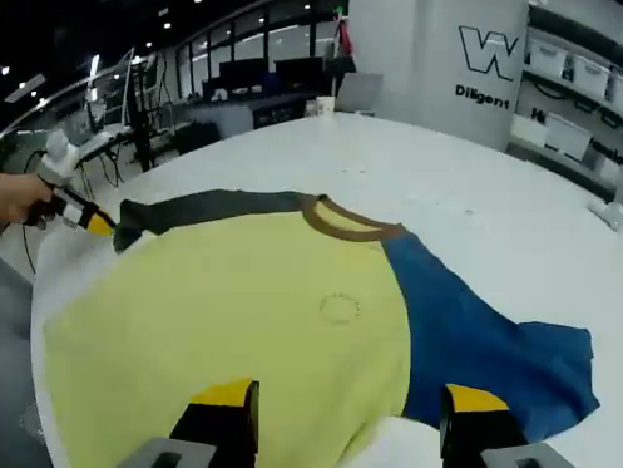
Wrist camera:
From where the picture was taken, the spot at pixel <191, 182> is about 49.0 cm away.
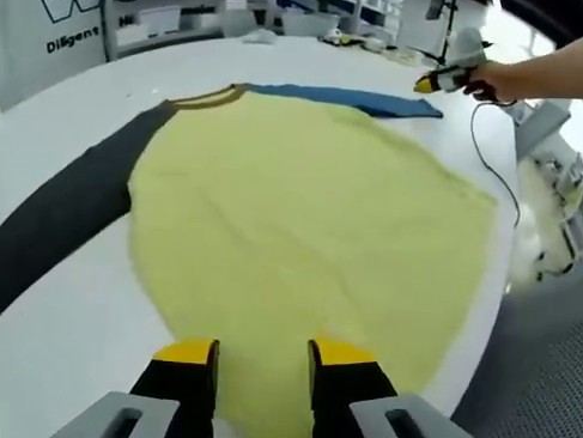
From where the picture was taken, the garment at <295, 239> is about 18.4 cm away.
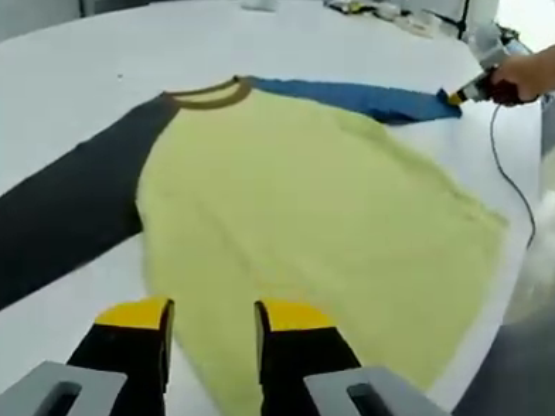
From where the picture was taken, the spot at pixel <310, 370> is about 7.4 cm away.
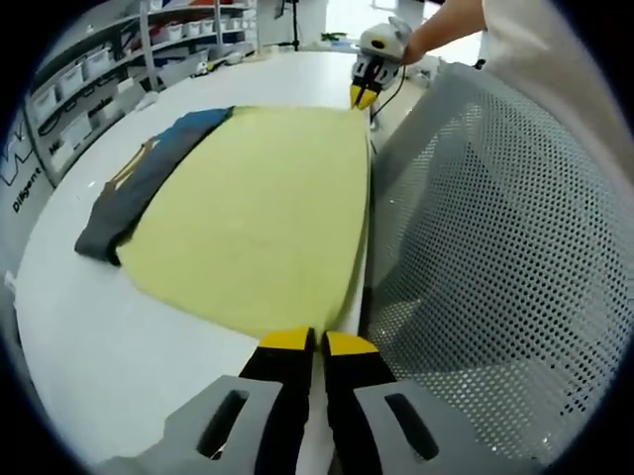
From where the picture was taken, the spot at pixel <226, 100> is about 40.2 cm away.
